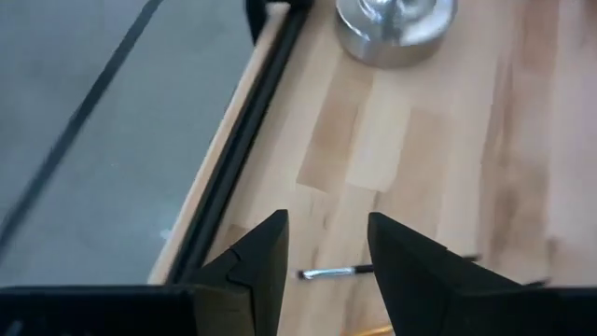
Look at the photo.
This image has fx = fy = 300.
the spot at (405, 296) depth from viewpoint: 7.7 centimeters
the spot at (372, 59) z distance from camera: 31.9 centimeters
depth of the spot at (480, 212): 26.4 centimeters
